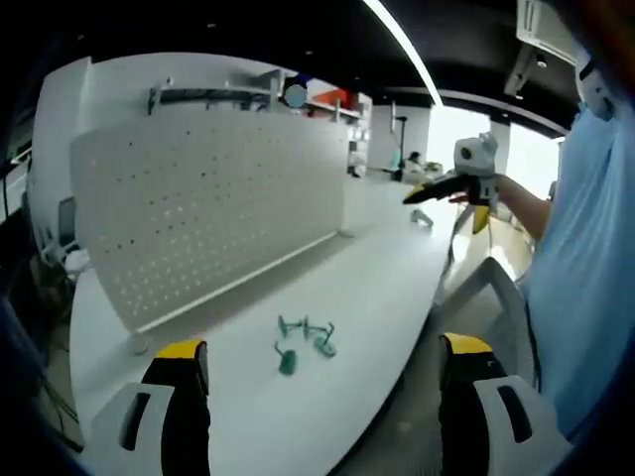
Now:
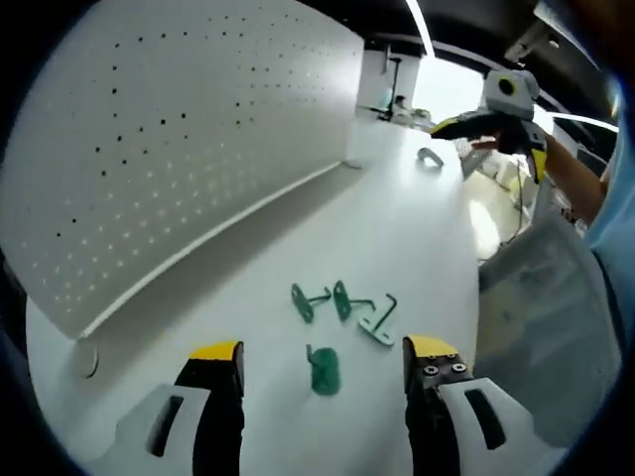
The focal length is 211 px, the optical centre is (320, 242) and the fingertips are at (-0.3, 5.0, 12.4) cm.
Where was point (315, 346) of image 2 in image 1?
[284, 348]
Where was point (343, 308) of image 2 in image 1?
[306, 332]
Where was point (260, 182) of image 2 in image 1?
[268, 251]
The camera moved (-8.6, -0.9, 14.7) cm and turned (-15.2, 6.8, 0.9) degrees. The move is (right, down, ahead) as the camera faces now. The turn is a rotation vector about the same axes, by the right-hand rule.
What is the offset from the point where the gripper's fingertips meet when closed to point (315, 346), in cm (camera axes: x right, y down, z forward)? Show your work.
In image 1: (284, 348)
Lens distortion: too large to triangulate
Depth ≈ 18.1 cm
Right of the camera ≈ -0.5 cm
Down from the camera ≈ 9.8 cm
From the fingertips = (right, down, depth) - fingertips = (-0.5, 9.8, 18.1) - (-0.3, 5.0, 12.4) = (-0.2, 4.8, 5.7) cm
Between the fingers? no
